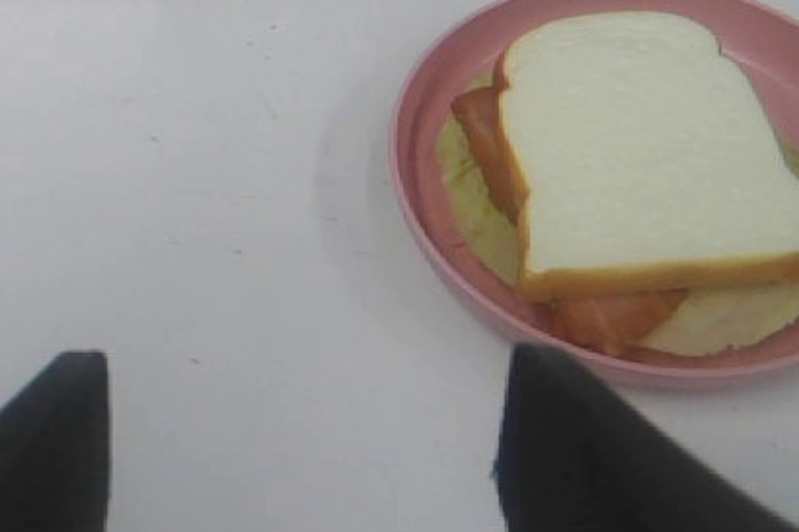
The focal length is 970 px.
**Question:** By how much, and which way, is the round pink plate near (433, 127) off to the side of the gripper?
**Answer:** Right 64 millimetres

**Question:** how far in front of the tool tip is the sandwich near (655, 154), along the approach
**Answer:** Approximately 249 millimetres

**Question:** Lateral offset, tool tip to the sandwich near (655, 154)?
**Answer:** Right 140 millimetres

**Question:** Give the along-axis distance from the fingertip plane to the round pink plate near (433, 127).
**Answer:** Approximately 313 millimetres

